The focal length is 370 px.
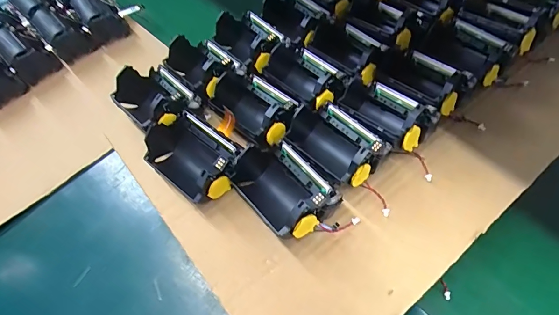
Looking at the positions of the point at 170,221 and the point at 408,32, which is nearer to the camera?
the point at 170,221

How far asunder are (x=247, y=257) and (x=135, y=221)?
142 mm

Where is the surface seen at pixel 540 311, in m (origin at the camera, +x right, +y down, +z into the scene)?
(0.211, 0.124, 0.296)

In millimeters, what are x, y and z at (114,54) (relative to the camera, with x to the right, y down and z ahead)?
(-204, -127, 457)

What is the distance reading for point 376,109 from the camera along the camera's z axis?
329 mm

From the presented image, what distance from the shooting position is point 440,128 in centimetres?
32.3

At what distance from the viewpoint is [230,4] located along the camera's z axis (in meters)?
0.759

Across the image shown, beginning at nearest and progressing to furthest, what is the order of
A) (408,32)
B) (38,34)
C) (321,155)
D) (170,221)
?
(170,221) < (321,155) < (408,32) < (38,34)

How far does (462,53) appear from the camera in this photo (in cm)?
35.3

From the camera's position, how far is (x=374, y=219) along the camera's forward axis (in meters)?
0.278

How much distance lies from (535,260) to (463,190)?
0.341ft

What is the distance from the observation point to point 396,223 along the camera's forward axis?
0.277 m

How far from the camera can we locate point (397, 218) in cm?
27.8

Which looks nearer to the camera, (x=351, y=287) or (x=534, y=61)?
(x=351, y=287)

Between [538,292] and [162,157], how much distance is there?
33.3cm

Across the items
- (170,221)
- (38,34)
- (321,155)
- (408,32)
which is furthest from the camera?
(38,34)

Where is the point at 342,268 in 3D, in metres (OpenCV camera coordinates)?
(0.044, 0.079, 0.260)

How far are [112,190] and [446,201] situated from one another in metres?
0.306

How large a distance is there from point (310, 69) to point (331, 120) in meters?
0.069

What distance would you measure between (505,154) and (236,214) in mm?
228

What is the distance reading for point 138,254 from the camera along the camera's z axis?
33.0cm

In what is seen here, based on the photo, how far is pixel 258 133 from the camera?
0.936ft

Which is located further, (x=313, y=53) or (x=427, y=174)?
(x=313, y=53)
